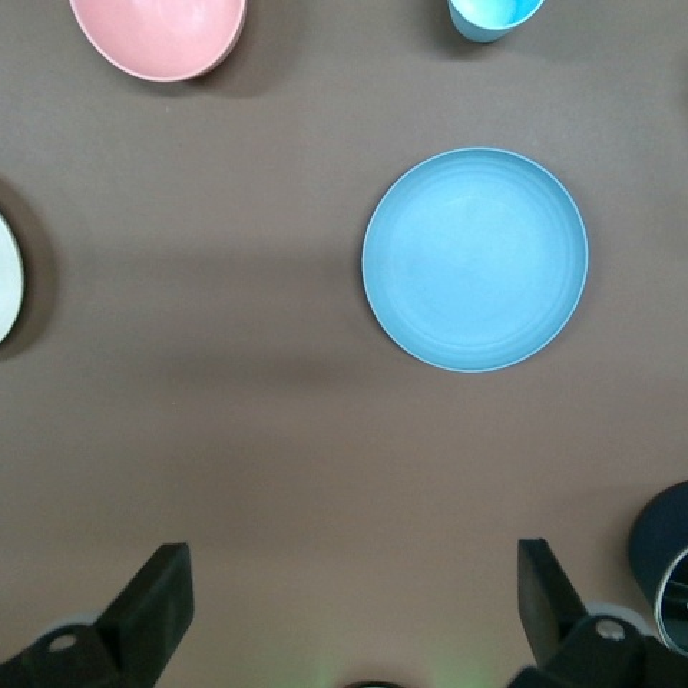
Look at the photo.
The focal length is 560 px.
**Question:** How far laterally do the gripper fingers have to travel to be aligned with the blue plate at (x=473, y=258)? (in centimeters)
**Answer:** 8.8cm right

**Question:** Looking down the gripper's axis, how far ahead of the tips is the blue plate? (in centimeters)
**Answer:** 36.2cm

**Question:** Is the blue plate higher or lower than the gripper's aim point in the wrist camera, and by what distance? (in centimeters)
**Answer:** 9.9cm up

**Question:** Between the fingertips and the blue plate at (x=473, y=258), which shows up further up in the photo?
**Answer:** the blue plate at (x=473, y=258)

